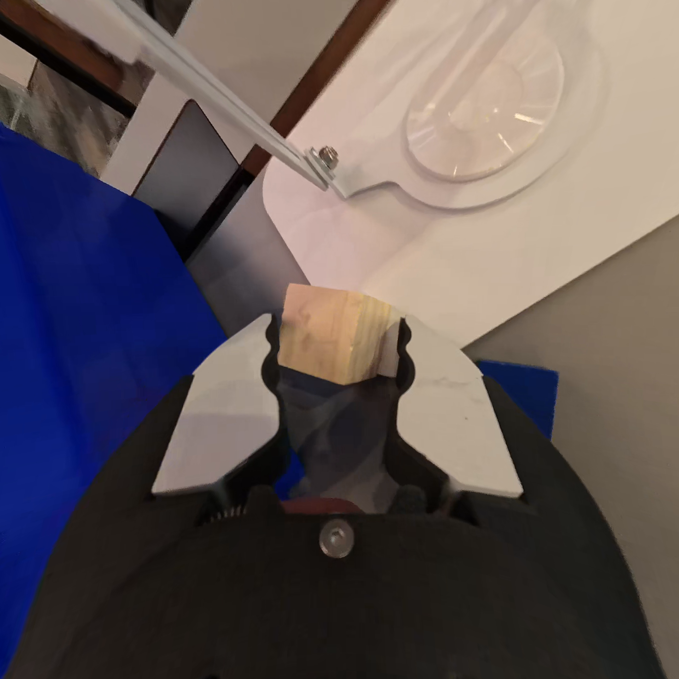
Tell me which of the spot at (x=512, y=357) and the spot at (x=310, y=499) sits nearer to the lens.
spot at (x=512, y=357)
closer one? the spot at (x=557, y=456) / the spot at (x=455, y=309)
spot at (x=557, y=456)
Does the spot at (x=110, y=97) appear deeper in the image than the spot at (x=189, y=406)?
yep
